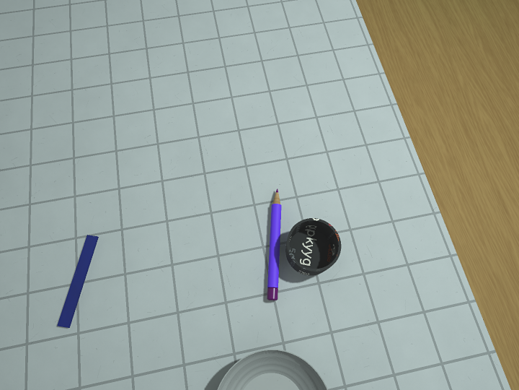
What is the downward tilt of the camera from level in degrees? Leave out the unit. 69
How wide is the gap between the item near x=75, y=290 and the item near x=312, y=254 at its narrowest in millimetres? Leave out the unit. 216
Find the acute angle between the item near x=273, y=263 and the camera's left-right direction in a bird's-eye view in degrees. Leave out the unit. 87
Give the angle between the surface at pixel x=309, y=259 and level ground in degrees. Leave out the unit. 0
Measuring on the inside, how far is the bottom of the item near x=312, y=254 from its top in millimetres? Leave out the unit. 31
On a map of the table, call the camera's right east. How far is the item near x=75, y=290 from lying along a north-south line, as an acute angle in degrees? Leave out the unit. 6
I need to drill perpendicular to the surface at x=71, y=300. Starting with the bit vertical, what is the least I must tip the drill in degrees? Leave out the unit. 0
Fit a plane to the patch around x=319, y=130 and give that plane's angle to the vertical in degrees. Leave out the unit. 90
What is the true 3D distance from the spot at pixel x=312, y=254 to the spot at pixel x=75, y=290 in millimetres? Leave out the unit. 264
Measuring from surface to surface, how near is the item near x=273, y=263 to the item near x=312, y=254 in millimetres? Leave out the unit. 7
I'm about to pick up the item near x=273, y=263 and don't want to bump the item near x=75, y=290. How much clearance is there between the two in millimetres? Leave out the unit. 198
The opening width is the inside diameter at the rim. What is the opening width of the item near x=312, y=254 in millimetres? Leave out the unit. 52
